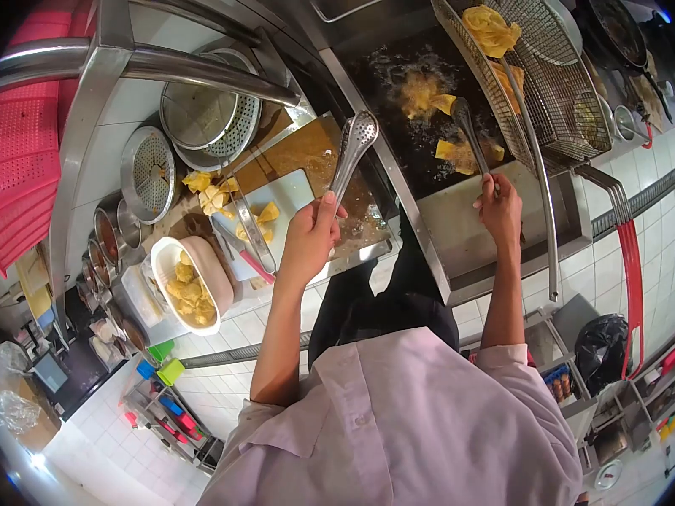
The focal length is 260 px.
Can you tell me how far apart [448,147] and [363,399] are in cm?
53.0

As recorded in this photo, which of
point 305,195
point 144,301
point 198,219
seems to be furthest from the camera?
point 144,301

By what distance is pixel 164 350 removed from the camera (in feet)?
7.334

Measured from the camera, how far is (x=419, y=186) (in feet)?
1.879

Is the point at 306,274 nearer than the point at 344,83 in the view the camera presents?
Yes

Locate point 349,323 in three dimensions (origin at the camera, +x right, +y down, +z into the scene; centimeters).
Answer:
(2.3, 14.2, 51.0)

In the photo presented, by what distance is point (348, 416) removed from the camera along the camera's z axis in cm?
23.5

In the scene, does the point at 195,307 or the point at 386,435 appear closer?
the point at 386,435

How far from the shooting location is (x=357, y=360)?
12.83 inches

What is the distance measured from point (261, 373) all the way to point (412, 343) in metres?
0.229

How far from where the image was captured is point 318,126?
18.11 inches

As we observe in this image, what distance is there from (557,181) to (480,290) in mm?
326

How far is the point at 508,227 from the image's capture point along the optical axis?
1.182 feet

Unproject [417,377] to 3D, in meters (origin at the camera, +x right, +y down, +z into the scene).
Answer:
(0.094, 0.150, 0.273)

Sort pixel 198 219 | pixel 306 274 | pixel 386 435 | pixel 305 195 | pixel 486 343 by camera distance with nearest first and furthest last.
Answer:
pixel 386 435 → pixel 306 274 → pixel 486 343 → pixel 305 195 → pixel 198 219

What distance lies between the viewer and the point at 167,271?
0.649m

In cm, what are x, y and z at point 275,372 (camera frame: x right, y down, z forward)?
(-9.5, 17.8, 35.1)

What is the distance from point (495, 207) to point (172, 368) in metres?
3.413

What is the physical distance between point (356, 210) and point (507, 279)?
30.8cm

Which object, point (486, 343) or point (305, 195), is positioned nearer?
point (486, 343)

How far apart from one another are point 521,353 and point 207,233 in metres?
0.743

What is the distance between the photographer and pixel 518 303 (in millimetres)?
347

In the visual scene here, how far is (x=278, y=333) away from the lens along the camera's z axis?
340 millimetres
